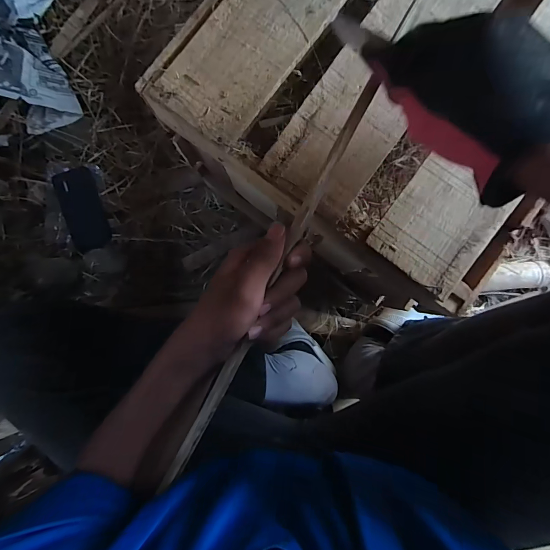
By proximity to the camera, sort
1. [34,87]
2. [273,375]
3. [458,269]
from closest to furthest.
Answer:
[458,269] → [273,375] → [34,87]

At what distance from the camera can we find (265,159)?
32.0 centimetres

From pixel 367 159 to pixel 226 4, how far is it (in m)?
0.196

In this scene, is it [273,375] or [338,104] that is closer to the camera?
[338,104]

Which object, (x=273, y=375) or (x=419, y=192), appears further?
(x=273, y=375)

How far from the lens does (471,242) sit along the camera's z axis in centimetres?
31.8

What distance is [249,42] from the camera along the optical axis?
32.4 cm

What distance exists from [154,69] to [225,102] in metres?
0.075

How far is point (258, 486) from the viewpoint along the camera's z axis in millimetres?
315

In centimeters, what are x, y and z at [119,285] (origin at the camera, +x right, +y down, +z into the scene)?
(-32.9, 2.1, 73.7)

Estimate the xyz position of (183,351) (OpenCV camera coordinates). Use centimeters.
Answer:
(-8.0, 6.7, 30.8)

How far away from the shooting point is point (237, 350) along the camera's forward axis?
0.307 metres

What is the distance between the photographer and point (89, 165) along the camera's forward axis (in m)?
0.731

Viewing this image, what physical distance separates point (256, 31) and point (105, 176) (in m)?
0.529

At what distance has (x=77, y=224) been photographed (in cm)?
73.8

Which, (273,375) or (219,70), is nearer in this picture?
(219,70)

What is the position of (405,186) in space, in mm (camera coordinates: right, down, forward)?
(120, -82, 322)

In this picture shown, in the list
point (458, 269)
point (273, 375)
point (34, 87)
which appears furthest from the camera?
point (34, 87)

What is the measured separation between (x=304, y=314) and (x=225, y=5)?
0.482 meters

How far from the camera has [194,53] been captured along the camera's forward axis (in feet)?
1.065

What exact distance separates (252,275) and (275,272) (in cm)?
2.6

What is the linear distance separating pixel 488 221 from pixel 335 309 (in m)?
0.399

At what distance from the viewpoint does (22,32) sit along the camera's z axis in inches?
26.36
